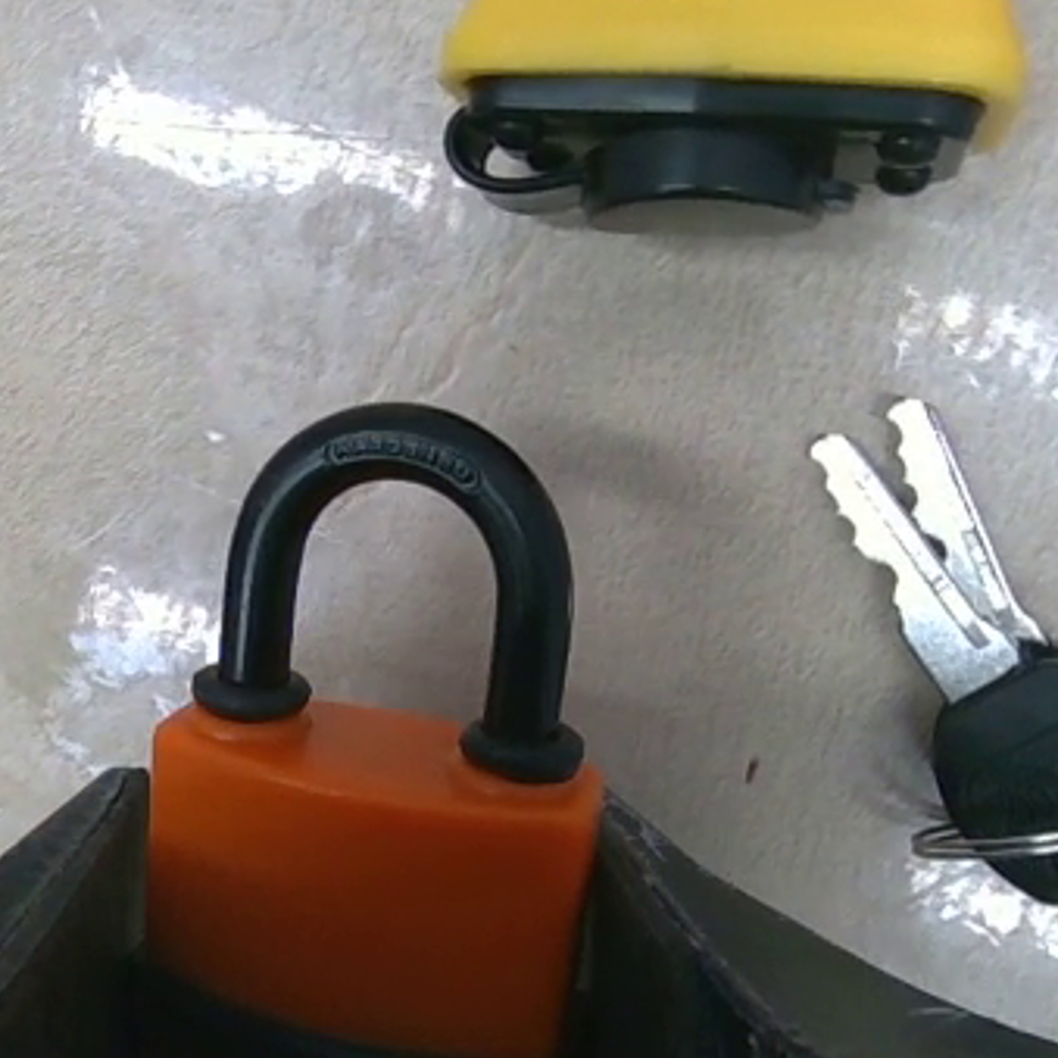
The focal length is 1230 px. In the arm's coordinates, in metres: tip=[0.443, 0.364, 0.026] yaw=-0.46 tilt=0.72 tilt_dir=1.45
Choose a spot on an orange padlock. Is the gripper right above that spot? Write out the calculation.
Orange padlock: pixel (366, 875)
Spot straight below the gripper: (377, 778)
Gap right in the image ≈ 0.013 m
Gap up in the image ≈ 0.008 m, after correcting for the viewing angle (in raw pixels, the point is below the landing spot)
Image right, in the arm's axes = (cos(yaw), sin(yaw)) = (cos(-0.46), sin(-0.46)) = (0.896, -0.444)
Image up, in the arm's axes = (-sin(yaw), cos(yaw)) = (0.444, 0.896)
Move = gap right × image right + gap up × image up = 0.013 × (0.896, -0.444) + 0.008 × (0.444, 0.896) = (0.015, 0.001) m
Target = tip + move = (0.443, 0.364) + (0.015, 0.001) = (0.458, 0.365) m
Distance to move = √(0.015² + 0.001²) = 0.015 m
Lined up (within 0.02 m)? 0.015 < 0.02, so yes
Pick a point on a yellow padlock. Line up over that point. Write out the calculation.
Yellow padlock: pixel (769, 48)
Spot straight below the gripper: (377, 778)
Gap right in the image ≈ 0.042 m
Gap up in the image ≈ 0.077 m
Image right, in the arm's axes = (cos(yaw), sin(yaw)) = (cos(-0.46), sin(-0.46)) = (0.896, -0.444)
Image up, in the arm's axes = (-sin(yaw), cos(yaw)) = (0.444, 0.896)
Move = gap right × image right + gap up × image up = 0.042 × (0.896, -0.444) + 0.077 × (0.444, 0.896) = (0.072, 0.050) m
Target = tip + move = (0.443, 0.364) + (0.072, 0.050) = (0.515, 0.414) m
Distance to move = √(0.072² + 0.050²) = 0.088 m
Already lined up (within 0.02 m)? 0.088 ≥ 0.02, so no
